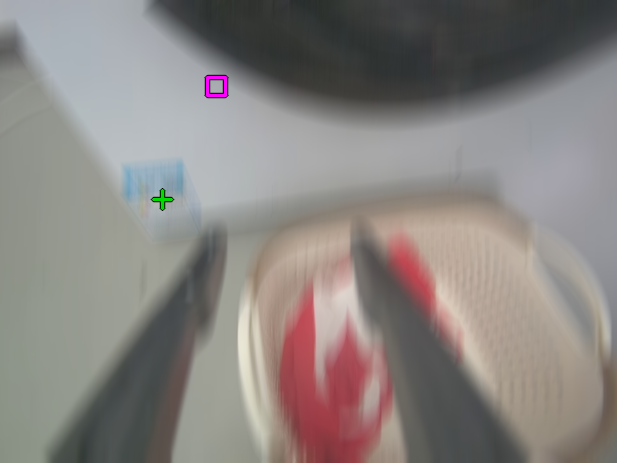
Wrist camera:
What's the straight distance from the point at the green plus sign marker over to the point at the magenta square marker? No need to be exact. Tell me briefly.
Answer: About 18 cm, straight-line.
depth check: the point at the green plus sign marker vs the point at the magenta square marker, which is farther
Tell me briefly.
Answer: The point at the green plus sign marker lies farther out.
